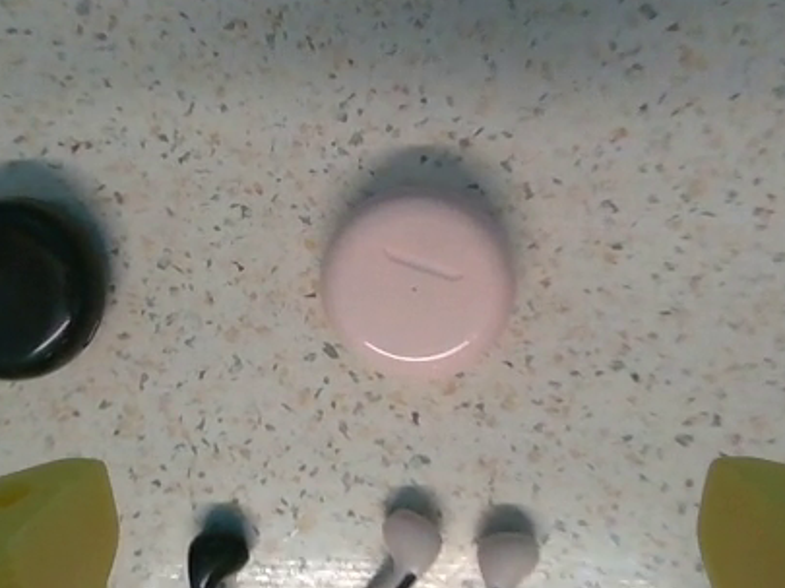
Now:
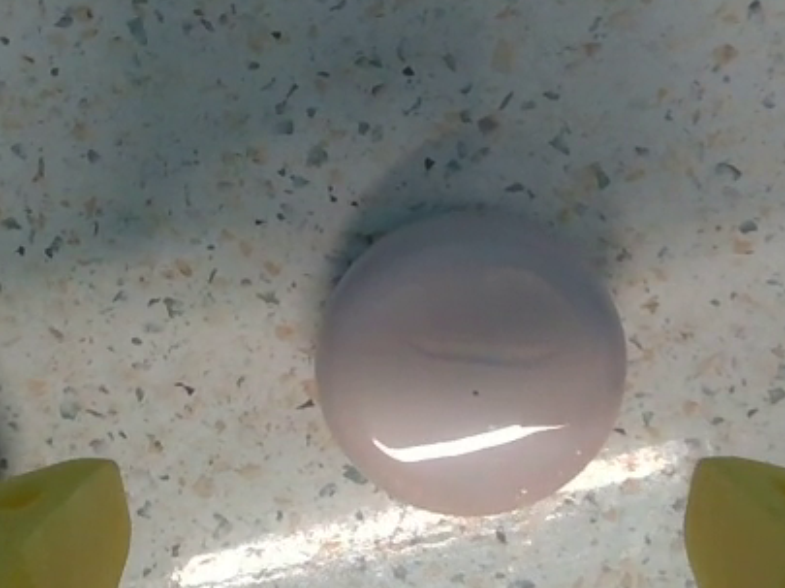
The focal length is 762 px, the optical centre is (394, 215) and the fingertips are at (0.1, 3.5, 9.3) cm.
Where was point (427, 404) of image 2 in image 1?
[383, 291]
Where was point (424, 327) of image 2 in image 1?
[392, 243]
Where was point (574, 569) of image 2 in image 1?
[461, 457]
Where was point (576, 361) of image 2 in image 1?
[479, 287]
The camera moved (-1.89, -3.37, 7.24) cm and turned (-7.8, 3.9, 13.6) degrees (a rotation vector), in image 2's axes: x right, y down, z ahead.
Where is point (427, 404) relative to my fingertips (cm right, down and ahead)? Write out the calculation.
Match in image 1: (383, 291)
Lens distortion: small
With the camera's turn undone = (383, 291) rotated by (7.8, -3.9, -13.6) degrees = (337, 195)
Parallax in y = 195 - 404 = -209 px
Pixels from centre = 195 - 215 = -20 px
Depth = (focal length * move down - pixels from centre * move ahead) / parallax = (762 * (-3.37) - (-20) * 7.24) / (-209) = (-2567.94 - (-144.8)) / (-209) = -2423.14 / (-209) = 11.6 cm
Right of the camera = (x - centre x) * depth / focal length = (427 - 394) * 11.6 / 762 = 0.5 cm
Down from the camera = (y - centre y) * depth / focal length = (404 - 215) * 11.6 / 762 = 2.9 cm
Offset = (right, down, depth) - fingertips = (0.5, 2.9, 11.6) - (0.1, 3.5, 9.3) = (0.4, -0.6, 2.3) cm
Is that point where the fingertips would close? no
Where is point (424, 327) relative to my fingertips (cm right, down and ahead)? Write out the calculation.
Match in image 1: (392, 243)
Lens distortion: small
With the camera's turn undone = (392, 243) rotated by (7.8, -3.9, -13.6) degrees = (335, 146)
Parallax in y = 146 - 327 = -181 px
Pixels from centre = 146 - 215 = -69 px
Depth = (focal length * move down - pixels from centre * move ahead) / parallax = (762 * (-3.37) - (-69) * 7.24) / (-181) = (-2567.94 - (-499.56)) / (-181) = -2068.38 / (-181) = 11.4 cm
Right of the camera = (x - centre x) * depth / focal length = (424 - 394) * 11.4 / 762 = 0.4 cm
Down from the camera = (y - centre y) * depth / focal length = (327 - 215) * 11.4 / 762 = 1.7 cm
Offset = (right, down, depth) - fingertips = (0.4, 1.7, 11.4) - (0.1, 3.5, 9.3) = (0.3, -1.8, 2.1) cm
Is that point where the fingertips would close? no
